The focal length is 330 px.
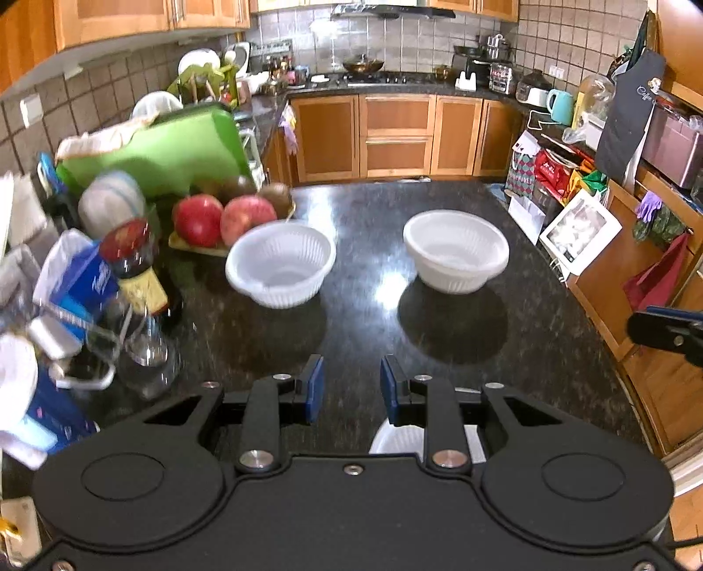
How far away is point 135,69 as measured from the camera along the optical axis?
99.3 cm

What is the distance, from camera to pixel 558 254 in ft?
4.58

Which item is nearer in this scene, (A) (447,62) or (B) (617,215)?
(B) (617,215)

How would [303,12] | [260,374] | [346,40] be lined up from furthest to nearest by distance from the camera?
[346,40] → [303,12] → [260,374]

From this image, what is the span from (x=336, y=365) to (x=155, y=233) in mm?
403

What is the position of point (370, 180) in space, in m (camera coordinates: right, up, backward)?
(0.113, 0.915, -2.696)

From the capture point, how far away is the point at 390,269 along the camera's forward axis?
0.44m

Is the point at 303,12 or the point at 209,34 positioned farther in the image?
the point at 303,12

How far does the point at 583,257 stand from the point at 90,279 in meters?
1.73

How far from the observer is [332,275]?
436 mm

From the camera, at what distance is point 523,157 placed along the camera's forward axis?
84.34 inches

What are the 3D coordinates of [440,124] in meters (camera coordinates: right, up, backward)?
(0.676, 1.320, -2.364)

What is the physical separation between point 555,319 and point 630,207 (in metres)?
1.32

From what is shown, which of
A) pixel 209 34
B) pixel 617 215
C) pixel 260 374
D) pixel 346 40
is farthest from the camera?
pixel 346 40

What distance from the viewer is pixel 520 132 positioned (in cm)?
227.3

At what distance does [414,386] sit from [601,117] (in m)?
1.89

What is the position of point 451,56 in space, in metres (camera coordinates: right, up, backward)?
(0.889, 2.167, -2.415)

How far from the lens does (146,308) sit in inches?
11.33

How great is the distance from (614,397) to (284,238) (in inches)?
18.24

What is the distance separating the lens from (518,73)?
1981 mm

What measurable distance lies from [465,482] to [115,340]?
1.164 ft

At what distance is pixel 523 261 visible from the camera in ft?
1.49

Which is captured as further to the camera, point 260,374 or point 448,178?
point 448,178
